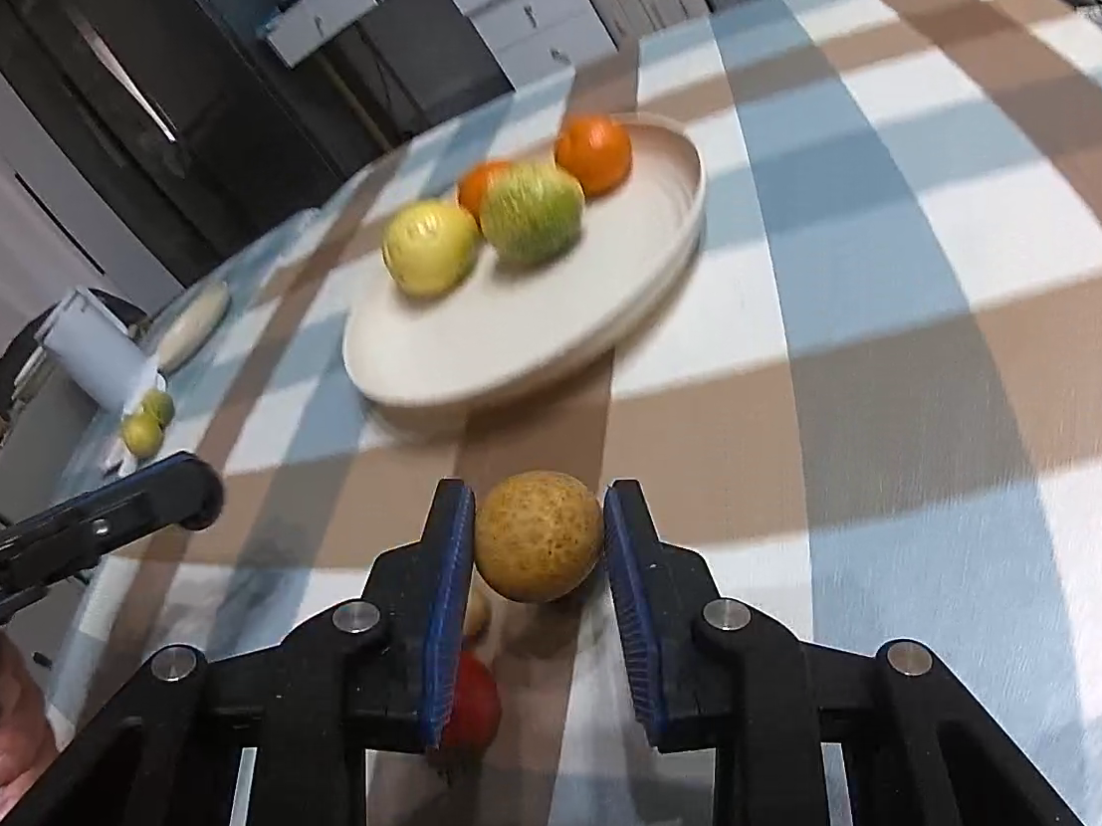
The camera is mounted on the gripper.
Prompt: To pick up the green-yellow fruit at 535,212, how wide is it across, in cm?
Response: 4.8

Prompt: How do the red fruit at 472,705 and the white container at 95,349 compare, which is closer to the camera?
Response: red fruit

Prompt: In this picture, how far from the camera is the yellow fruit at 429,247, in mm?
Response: 304

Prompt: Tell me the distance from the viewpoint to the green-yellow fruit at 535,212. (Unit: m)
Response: 0.270

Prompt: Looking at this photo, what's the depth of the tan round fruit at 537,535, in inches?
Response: 4.8

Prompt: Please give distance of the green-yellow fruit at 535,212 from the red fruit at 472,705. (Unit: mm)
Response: 203

